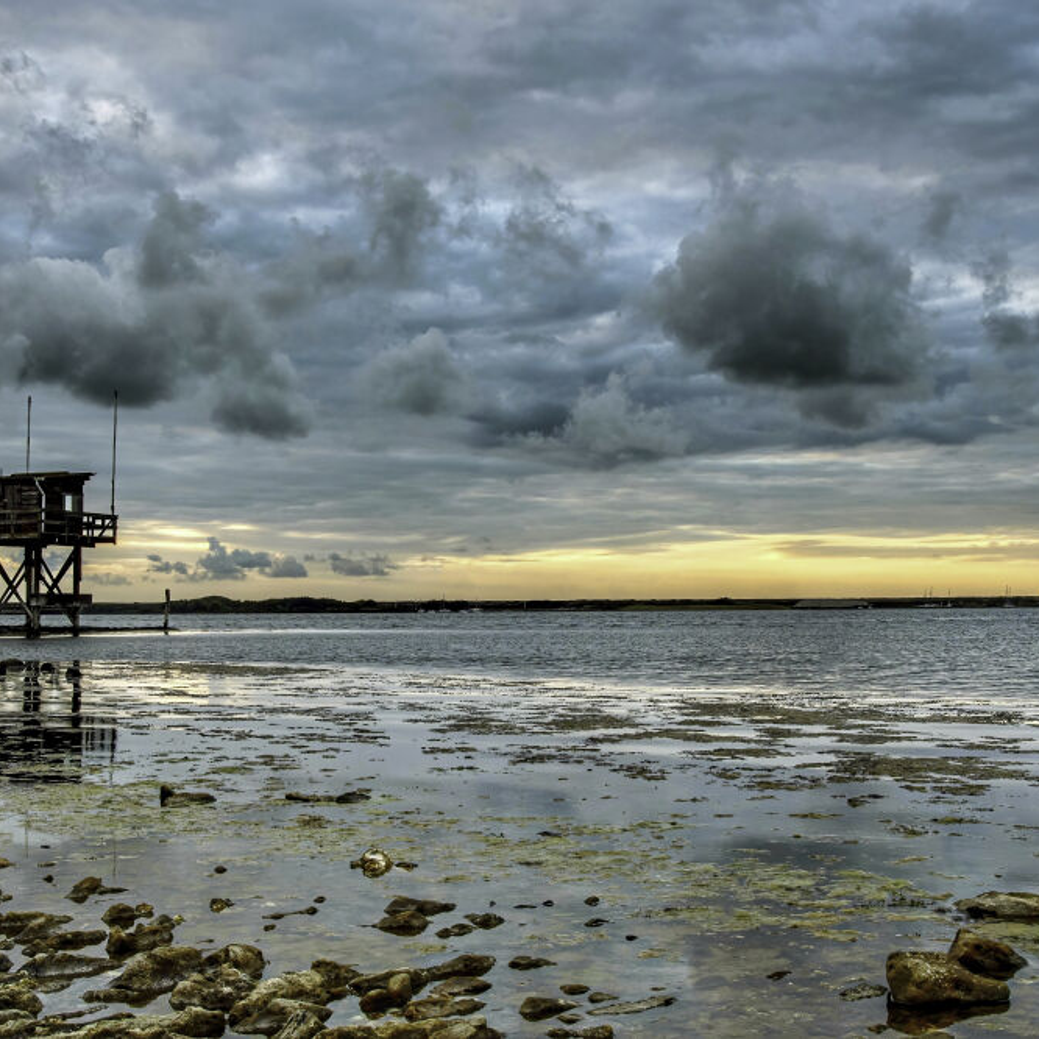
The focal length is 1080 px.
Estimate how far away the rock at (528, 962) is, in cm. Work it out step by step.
Endpoints: (507, 963), (555, 963)
Actual size ~ 36.8 cm
Size in the image = 555 - 507 = 48 px
Depth = focal length * actual size / size in the image = 1080 * 36.8 / 48 = 828.0 cm
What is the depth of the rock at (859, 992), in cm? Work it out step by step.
Endpoints: (837, 995), (886, 987)
Actual size ~ 34.9 cm
Size in the image = sqrt((886 - 837)**2 + (995 - 987)**2) = 50 px
Depth = focal length * actual size / size in the image = 1080 * 34.9 / 50 = 753.8 cm
